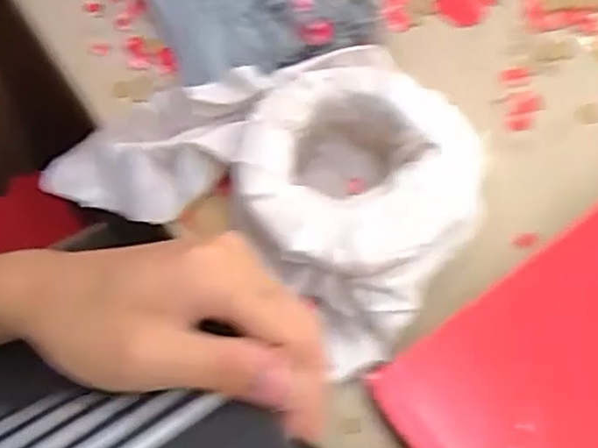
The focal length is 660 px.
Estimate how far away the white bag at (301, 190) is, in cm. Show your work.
Endpoints: (86, 137), (398, 342)
Physical size: about 20.9 cm
Size in pixels = sqrt((398 - 86)^2 + (342 - 137)^2) = 373 px
Distance from the camera = focal length * physical size / size in pixels = 660 * 20.9 / 373 = 37.0 cm
